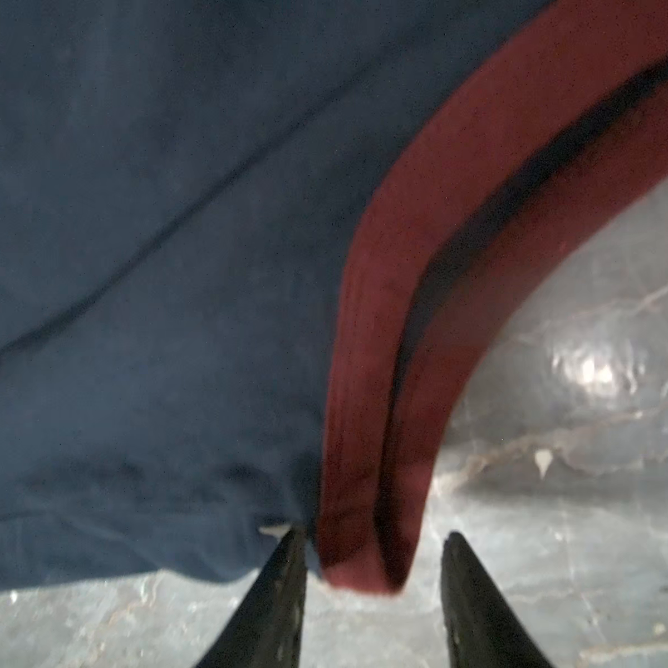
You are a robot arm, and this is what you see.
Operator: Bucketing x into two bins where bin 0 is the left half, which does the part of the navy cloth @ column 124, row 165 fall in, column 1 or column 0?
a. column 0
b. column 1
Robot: a
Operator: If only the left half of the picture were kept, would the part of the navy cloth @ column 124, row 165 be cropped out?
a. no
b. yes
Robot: a
